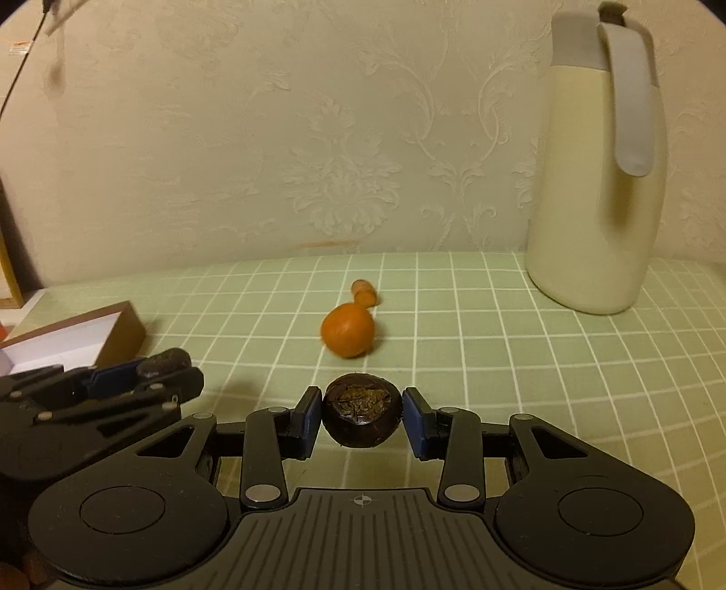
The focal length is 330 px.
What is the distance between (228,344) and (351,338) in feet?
0.411

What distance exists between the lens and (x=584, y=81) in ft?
0.528

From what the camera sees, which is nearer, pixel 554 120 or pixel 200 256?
pixel 554 120

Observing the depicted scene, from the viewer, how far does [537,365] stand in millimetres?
227

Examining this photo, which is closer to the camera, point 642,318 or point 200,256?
point 642,318

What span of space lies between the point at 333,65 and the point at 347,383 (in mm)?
314

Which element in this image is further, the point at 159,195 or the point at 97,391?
the point at 159,195

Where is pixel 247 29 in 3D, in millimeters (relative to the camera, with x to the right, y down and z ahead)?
(-121, -302, 256)

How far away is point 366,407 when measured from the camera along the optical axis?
0.419 feet

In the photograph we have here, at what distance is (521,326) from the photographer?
0.262 metres

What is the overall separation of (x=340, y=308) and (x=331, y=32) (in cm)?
27.8

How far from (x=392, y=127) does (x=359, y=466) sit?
0.311 m

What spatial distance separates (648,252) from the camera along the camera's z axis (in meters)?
0.213

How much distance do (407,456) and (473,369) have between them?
0.083 meters

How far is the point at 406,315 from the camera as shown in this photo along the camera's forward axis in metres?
0.292

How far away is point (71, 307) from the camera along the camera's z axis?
40.3 cm

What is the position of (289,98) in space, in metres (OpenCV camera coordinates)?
(-0.076, -0.226, 0.306)

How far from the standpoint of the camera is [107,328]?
0.308 metres

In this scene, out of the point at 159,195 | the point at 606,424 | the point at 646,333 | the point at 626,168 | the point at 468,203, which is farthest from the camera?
the point at 159,195

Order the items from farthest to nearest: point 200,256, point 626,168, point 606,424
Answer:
point 200,256
point 606,424
point 626,168

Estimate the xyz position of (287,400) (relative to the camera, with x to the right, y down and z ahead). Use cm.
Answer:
(-5.3, 6.4, 23.6)

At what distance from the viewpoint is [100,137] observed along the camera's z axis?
338mm

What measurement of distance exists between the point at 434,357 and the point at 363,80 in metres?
0.275
